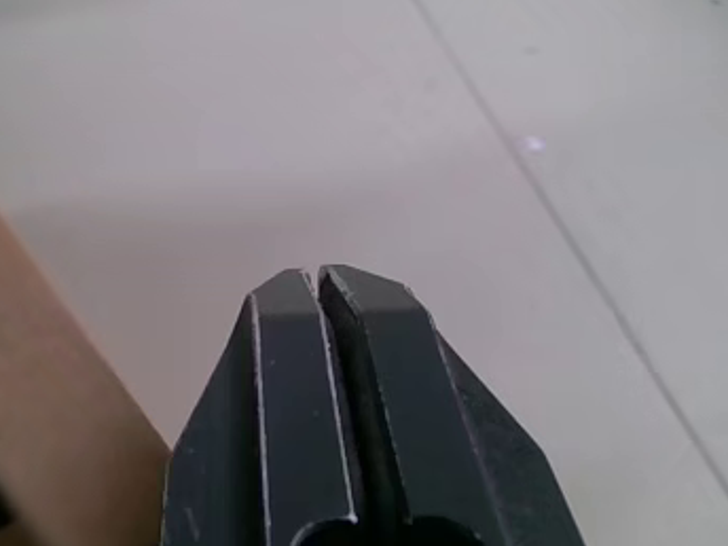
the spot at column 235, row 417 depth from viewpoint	6.7 centimetres
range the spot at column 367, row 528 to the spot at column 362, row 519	0.1 centimetres
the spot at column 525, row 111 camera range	30.0 centimetres
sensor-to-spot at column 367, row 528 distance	6.2 centimetres
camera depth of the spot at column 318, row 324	7.7 centimetres
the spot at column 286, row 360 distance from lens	7.2 centimetres
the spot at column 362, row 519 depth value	6.1 centimetres
